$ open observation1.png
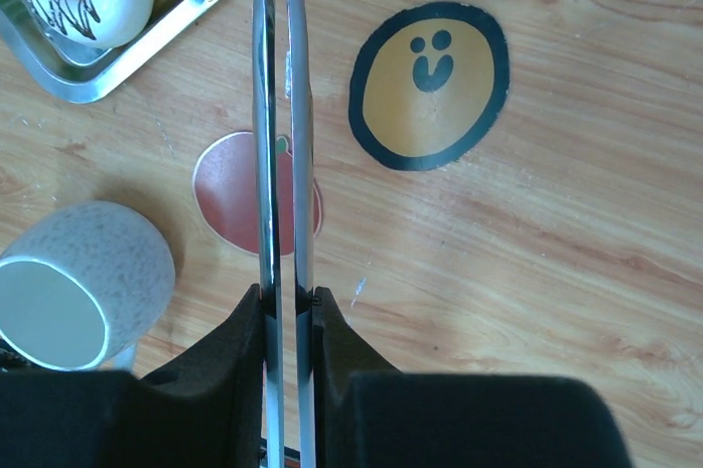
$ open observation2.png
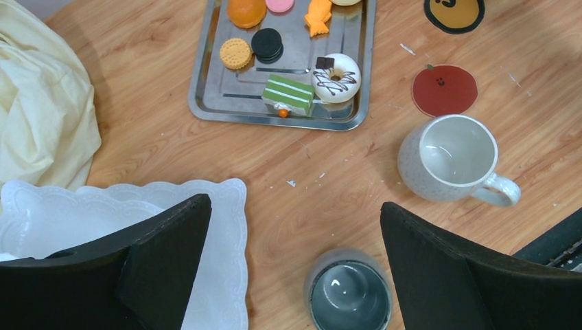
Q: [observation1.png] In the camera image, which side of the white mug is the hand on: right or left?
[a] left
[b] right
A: [b]
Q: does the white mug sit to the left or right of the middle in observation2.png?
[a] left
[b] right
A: [b]
